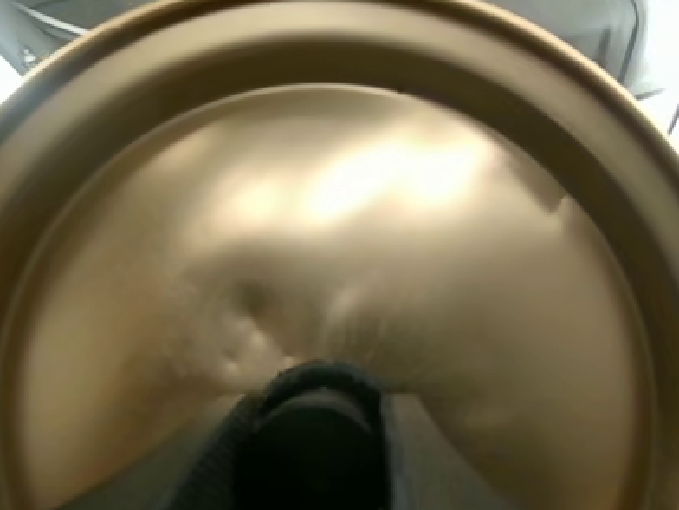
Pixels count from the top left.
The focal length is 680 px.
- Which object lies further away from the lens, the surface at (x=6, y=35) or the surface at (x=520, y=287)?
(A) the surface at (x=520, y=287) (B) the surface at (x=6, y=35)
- (B)
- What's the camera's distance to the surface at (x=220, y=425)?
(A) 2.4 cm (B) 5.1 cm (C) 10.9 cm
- (C)
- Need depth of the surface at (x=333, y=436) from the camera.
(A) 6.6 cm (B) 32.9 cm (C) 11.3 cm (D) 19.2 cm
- (C)
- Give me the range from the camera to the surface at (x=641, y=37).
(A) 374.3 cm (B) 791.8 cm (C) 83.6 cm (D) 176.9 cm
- (D)
